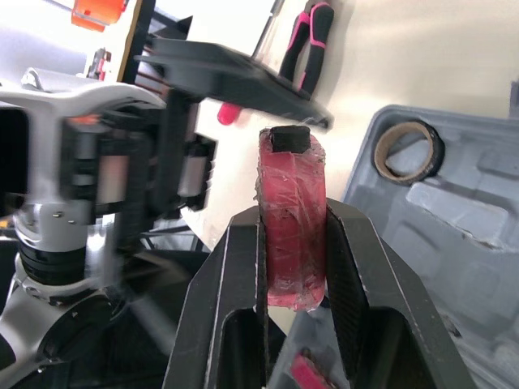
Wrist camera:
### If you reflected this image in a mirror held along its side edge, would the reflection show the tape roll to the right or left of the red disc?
Left.

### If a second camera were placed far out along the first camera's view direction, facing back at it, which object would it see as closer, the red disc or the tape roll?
The tape roll.

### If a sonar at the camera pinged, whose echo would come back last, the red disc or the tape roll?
The tape roll.

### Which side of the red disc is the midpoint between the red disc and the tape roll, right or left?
Right.

